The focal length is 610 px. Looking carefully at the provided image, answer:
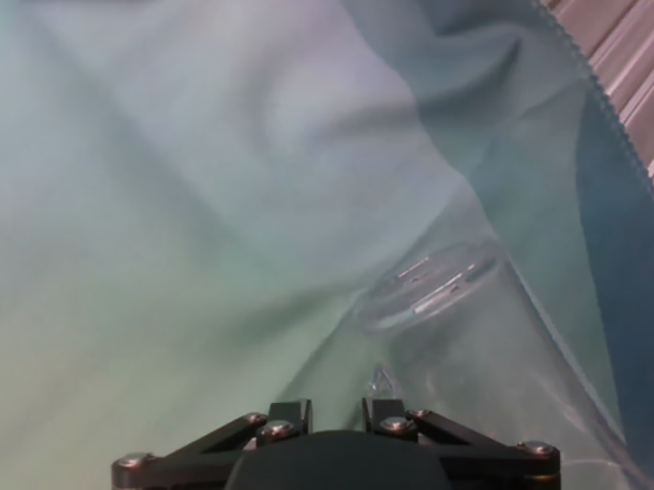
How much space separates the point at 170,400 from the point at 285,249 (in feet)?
0.267

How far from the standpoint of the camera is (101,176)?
25.8cm

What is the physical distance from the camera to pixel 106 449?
249mm

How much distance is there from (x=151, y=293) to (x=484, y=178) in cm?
18.4

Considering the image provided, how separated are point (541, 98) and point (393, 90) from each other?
0.090 m

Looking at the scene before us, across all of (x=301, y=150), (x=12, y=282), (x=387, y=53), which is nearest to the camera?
(x=12, y=282)

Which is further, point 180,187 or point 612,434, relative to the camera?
point 612,434

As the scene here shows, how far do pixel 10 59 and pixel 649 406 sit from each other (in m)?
0.380

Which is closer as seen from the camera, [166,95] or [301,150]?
[166,95]

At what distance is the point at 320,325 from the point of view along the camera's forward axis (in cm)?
28.9

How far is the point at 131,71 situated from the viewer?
0.874 feet

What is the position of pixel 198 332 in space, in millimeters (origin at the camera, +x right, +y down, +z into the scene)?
(-55, 38, 266)

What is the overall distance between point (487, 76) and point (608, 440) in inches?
8.58

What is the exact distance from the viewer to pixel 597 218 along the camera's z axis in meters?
0.363

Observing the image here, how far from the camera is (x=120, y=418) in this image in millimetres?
252

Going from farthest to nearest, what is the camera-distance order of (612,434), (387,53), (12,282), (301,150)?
(612,434) → (387,53) → (301,150) → (12,282)

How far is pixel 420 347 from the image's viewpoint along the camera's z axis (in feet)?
1.013

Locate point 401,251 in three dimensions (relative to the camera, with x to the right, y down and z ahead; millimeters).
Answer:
(38, 3, 309)

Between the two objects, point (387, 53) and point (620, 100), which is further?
point (620, 100)

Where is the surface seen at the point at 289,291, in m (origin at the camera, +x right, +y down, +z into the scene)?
(-0.017, 0.022, 0.284)

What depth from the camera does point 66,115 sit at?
0.255 m

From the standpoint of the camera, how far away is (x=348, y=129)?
0.996 ft

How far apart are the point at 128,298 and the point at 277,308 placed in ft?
0.210
